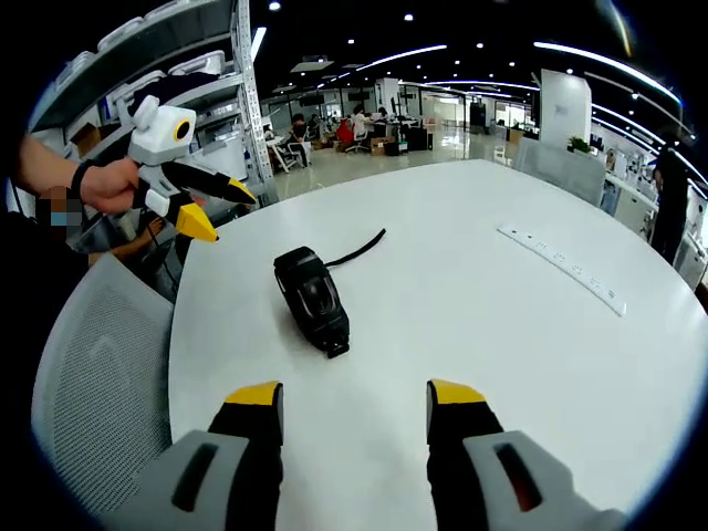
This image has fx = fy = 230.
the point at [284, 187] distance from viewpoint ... 3.0 m.
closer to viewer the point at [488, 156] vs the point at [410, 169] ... The point at [410, 169].
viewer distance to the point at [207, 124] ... 1.4 m.
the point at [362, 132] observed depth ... 4.2 m.
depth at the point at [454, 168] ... 0.7 m.
